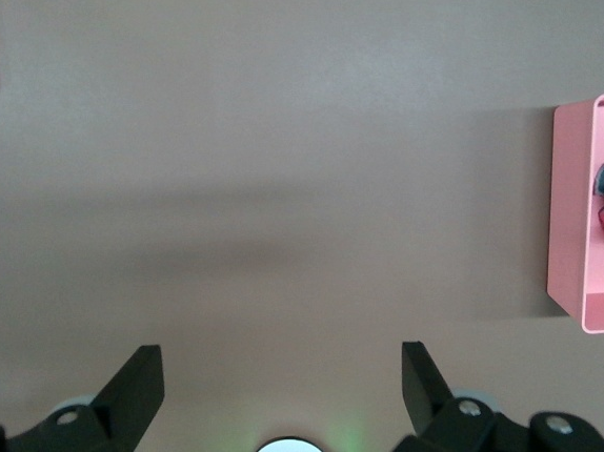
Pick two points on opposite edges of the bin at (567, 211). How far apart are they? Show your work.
Physical span ~ 31.5 cm
Opposite edges: (595, 100), (595, 333)
Apparent span = 333 - 100 = 233 px
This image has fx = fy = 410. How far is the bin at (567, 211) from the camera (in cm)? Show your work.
Distance = focal length * physical span / apparent span = 410 * 31.5 / 233 = 55.4 cm
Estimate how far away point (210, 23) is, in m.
0.577
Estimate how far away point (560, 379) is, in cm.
68.1
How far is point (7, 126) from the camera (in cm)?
60.1
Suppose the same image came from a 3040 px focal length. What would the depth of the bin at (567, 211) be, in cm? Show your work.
Distance = focal length * physical span / apparent span = 3040 * 31.5 / 233 = 411.0 cm
